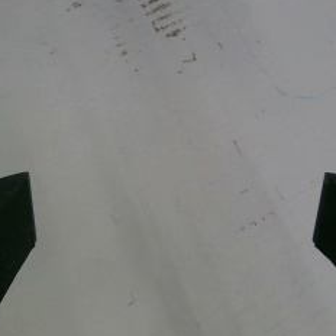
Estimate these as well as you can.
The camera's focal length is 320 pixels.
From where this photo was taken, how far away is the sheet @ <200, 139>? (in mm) 285 mm.
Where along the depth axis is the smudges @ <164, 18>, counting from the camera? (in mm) 318 mm.
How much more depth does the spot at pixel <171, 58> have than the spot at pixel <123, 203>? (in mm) 43 mm.
